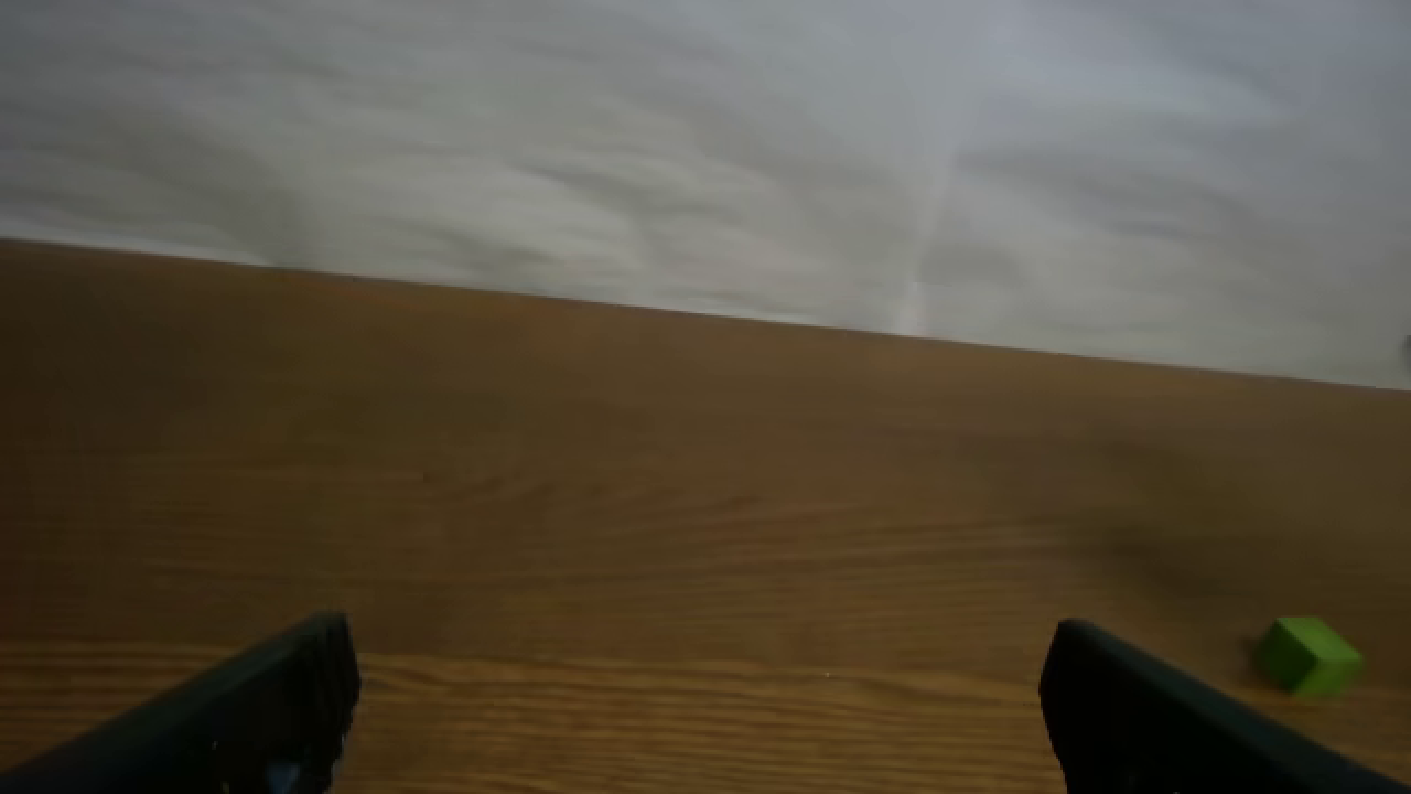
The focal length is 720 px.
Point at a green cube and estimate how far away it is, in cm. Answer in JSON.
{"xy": [1310, 656], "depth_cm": 34.2}
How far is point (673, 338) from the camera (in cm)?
60.4
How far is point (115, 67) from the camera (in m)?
0.53
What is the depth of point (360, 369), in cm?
48.7
